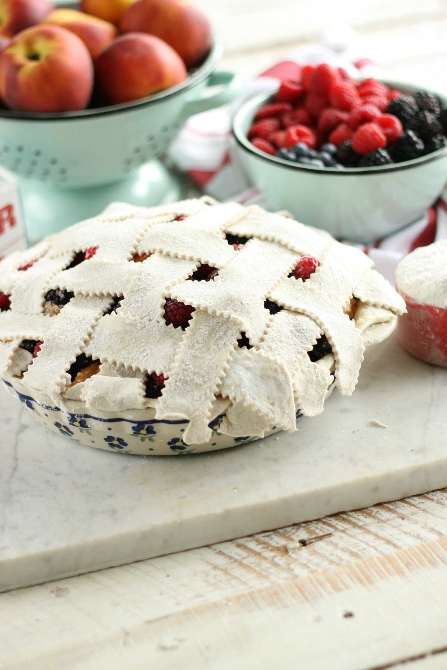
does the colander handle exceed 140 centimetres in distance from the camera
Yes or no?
no
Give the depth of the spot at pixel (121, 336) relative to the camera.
About 62.1 centimetres from the camera.
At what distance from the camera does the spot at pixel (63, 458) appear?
The camera is 65.5 centimetres from the spot at pixel (63, 458).
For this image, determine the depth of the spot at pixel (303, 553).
The camera is 60.9 centimetres from the spot at pixel (303, 553).
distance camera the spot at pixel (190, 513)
61.8 centimetres, roughly.
